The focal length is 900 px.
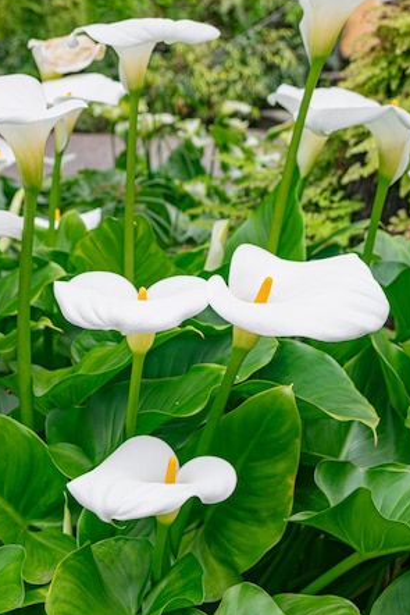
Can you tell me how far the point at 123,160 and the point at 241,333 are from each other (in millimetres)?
2286

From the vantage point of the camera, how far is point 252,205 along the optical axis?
2.45 meters

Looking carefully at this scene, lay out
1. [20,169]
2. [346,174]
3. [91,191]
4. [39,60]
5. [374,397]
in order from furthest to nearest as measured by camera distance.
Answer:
1. [91,191]
2. [346,174]
3. [39,60]
4. [374,397]
5. [20,169]

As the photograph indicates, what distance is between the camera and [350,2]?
885 mm

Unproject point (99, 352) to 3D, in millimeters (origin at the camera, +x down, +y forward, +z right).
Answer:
(47, 936, -110)

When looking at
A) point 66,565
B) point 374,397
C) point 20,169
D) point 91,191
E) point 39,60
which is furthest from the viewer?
point 91,191

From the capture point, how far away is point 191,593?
0.70m

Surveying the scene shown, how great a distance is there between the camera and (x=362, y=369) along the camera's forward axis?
1.02 metres

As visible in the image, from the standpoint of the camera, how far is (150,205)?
7.88 feet

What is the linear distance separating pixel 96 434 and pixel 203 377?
137 mm

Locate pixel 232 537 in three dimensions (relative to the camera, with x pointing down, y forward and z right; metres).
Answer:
(0.21, 0.82, 0.03)

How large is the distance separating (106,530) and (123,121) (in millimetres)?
2413

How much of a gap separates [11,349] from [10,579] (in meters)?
0.36

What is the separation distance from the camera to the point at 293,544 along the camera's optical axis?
955 mm

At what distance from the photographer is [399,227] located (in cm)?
209

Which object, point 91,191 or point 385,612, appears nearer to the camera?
point 385,612

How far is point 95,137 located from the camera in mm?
9071

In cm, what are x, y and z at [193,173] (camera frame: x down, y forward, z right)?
(-45, 306, -4)

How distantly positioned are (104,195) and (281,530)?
6.42 feet

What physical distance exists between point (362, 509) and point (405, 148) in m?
0.49

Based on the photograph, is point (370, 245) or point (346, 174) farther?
point (346, 174)

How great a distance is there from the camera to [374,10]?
2168mm

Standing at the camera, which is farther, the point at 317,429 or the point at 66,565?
the point at 317,429
